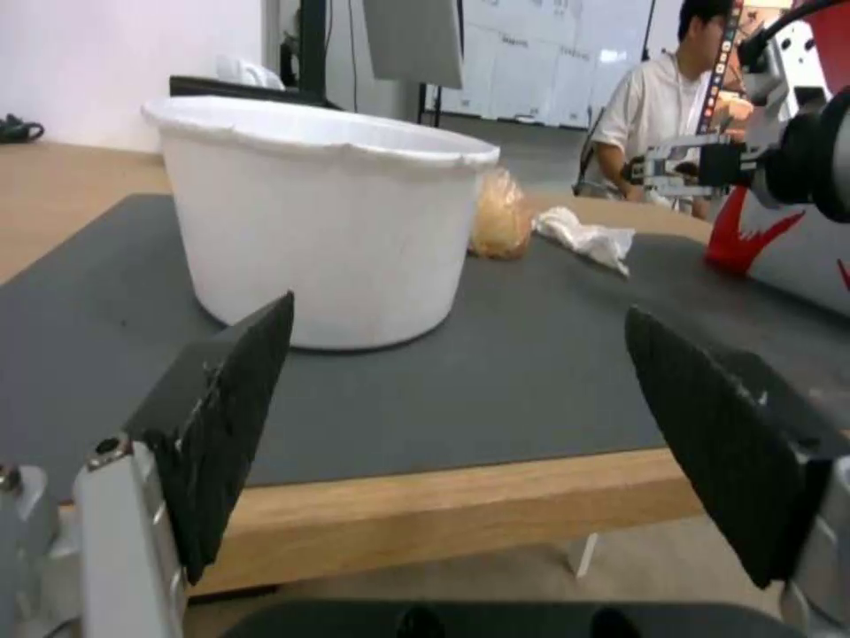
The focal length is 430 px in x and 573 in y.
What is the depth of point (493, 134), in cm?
298.4
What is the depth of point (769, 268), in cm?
50.2
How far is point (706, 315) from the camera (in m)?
0.383
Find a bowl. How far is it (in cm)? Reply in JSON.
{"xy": [328, 221], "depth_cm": 22.5}
